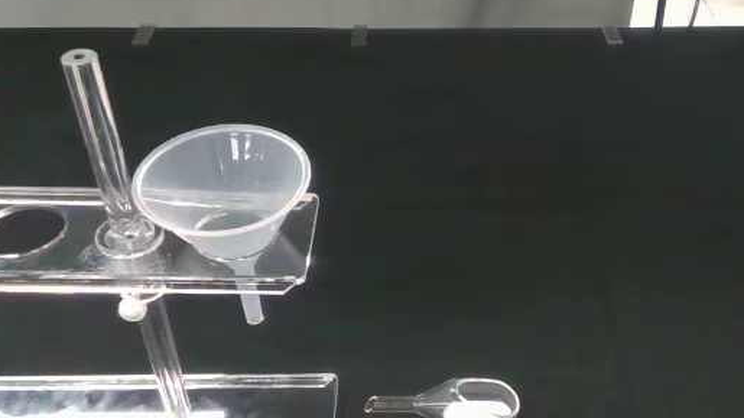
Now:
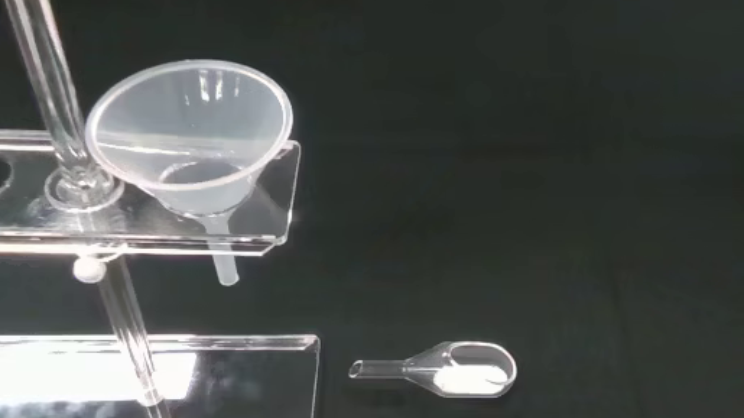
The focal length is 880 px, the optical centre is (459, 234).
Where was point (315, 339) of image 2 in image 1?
[334, 377]
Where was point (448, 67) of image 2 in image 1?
[460, 127]
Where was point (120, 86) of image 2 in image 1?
[162, 147]
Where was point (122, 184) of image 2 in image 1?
[162, 232]
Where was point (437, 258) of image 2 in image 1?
[447, 302]
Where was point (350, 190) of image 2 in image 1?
[368, 240]
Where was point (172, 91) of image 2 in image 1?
[207, 152]
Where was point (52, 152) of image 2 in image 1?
[102, 206]
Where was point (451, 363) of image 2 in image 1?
[459, 399]
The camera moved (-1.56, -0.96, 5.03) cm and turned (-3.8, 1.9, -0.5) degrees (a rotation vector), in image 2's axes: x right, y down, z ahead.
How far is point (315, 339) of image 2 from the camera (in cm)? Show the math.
Match in image 1: (334, 377)
Lens distortion: small
With the camera's turn undone = (334, 377) rotated by (3.8, -1.9, 0.5) degrees = (304, 317)
Disparity in y = 317 - 339 = -22 px
Pixels from centre = 317 - 234 = 83 px
Depth = (focal length * move down - pixels from centre * move ahead) / disparity = (880 * (-0.96) - 83 * 5.03) / (-22) = (-844.8 - 417.49) / (-22) = -1262.29 / (-22) = 57.4 cm
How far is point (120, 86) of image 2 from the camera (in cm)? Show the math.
Match in image 1: (162, 147)
Lens distortion: small
With the camera's turn undone = (162, 147) rotated by (3.8, -1.9, 0.5) degrees = (127, 83)
Disparity in x = 127 - 120 = 7 px, too small to triangulate
Depth by eye: about 41.2 cm
